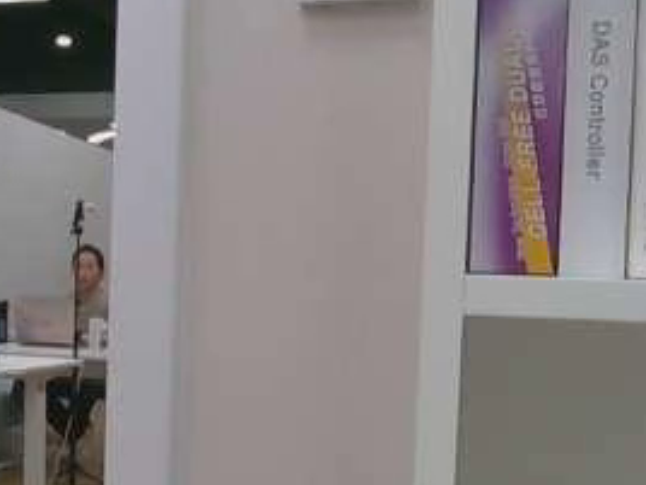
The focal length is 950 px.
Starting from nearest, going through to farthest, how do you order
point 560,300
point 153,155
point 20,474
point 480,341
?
point 560,300
point 480,341
point 153,155
point 20,474

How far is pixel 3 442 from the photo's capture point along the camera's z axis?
4721 millimetres

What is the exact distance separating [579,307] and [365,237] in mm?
281

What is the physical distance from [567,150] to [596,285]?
0.296 ft

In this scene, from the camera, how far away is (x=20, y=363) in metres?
3.434

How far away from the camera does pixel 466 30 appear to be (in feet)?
1.423

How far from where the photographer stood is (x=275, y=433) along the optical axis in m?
0.694

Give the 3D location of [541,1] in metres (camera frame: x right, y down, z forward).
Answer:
(0.104, -0.116, 0.492)

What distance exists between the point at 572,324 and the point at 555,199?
0.184 meters

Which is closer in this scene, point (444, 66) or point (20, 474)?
point (444, 66)

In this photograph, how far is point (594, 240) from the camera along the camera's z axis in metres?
0.482

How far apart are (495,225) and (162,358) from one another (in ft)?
0.998

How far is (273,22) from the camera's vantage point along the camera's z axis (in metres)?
0.709

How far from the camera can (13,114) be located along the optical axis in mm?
6047

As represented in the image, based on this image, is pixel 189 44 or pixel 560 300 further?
pixel 189 44

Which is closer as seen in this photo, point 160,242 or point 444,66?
point 444,66

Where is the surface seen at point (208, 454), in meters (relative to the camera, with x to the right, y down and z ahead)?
(-0.087, 0.160, 0.702)

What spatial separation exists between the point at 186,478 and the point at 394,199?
25.9 centimetres

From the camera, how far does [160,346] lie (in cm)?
69.6

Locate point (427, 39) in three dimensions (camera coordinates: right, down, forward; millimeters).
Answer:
(70, -139, 689)

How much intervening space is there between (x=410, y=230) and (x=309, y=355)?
0.115 metres

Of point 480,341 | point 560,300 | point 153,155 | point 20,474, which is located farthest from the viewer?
point 20,474

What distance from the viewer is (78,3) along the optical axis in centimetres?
647.3
